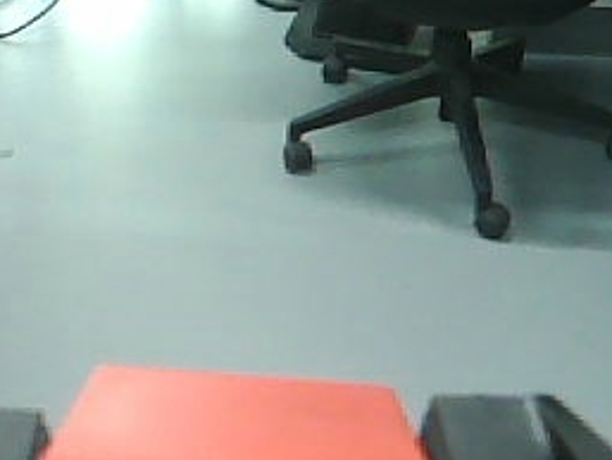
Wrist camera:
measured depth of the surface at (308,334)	6 feet
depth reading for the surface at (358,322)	6 feet
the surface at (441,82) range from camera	7 feet
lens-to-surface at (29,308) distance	6 feet
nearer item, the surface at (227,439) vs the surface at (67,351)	the surface at (227,439)
